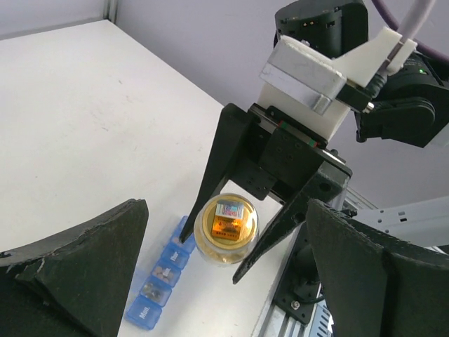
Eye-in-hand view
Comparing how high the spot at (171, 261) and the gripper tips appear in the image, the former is lower.
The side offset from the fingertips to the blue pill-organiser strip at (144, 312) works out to 0.10 m left.
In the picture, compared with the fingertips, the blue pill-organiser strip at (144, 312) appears lower.
